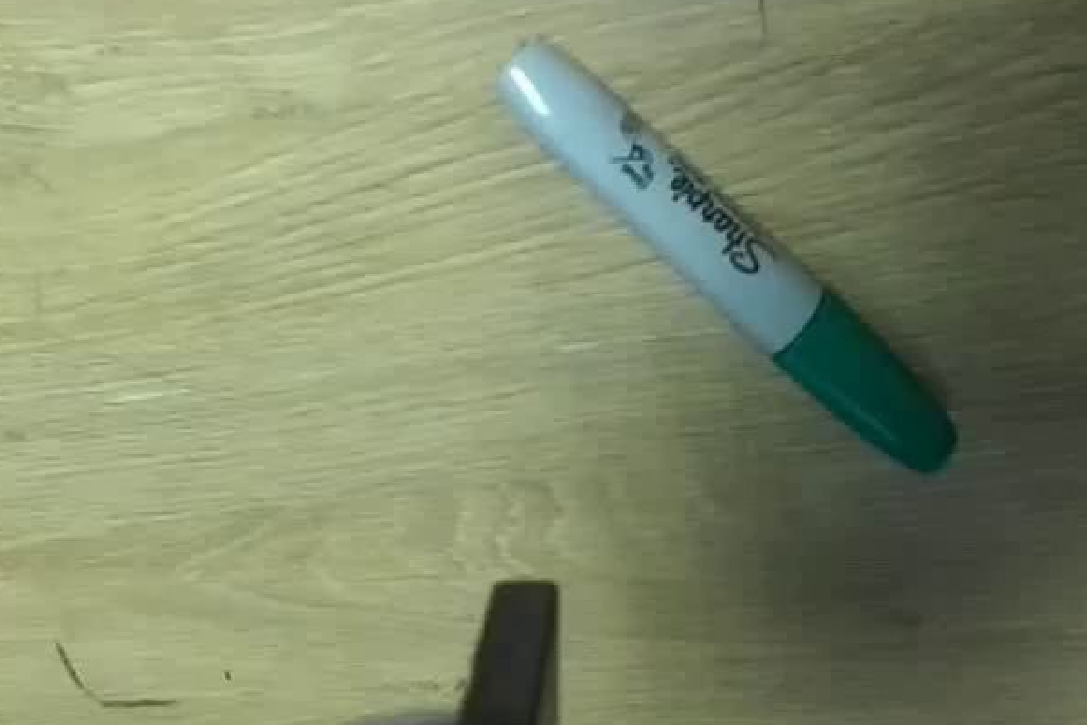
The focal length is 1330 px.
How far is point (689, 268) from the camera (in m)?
0.30
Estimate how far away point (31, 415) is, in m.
0.36
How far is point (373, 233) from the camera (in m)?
0.32
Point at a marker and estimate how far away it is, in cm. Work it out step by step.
Location: (729, 257)
Endpoints: (509, 61), (950, 459)
Apparent size = sqrt((950 - 509)^2 + (459 - 61)^2) = 594 px
Actual size: about 14.2 cm
Depth = focal length * actual size / apparent size = 1330 * 14.2 / 594 = 31.8 cm
